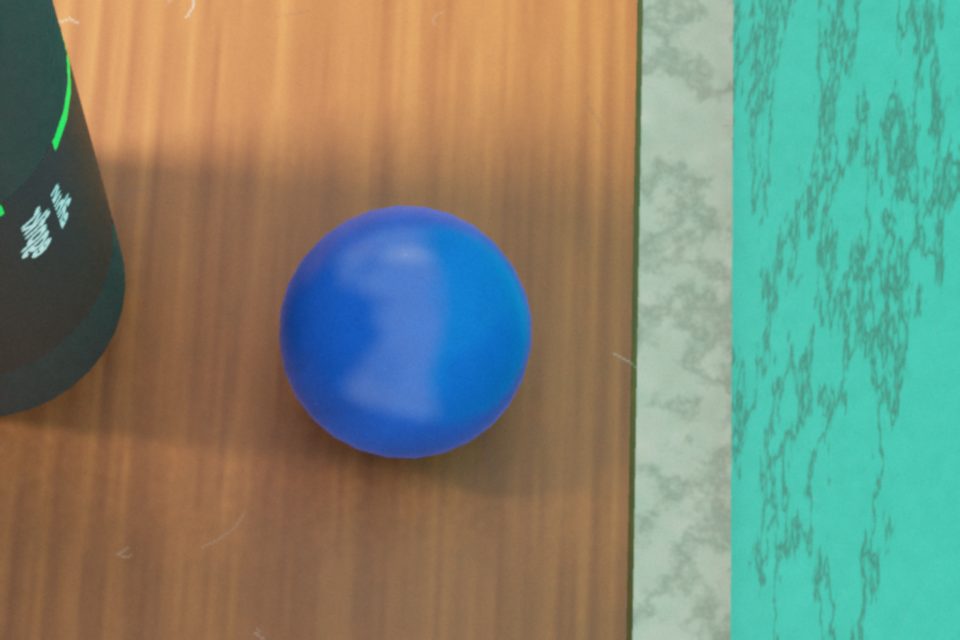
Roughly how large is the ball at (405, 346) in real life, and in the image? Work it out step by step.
True size ≈ 6.5 cm
Edges: (405, 206), (405, 457)
Size in pixels = 457 - 206 = 251 px
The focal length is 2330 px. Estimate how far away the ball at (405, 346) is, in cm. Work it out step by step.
Distance = focal length · true size / size in pixels = 2330 · 6.5 / 251 = 60.3 cm
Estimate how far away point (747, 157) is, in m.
1.434
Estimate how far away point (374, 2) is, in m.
0.679
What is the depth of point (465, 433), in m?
0.603
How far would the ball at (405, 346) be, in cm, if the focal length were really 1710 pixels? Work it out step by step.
Distance = focal length · true size / size in pixels = 1710 · 6.5 / 251 = 44.3 cm
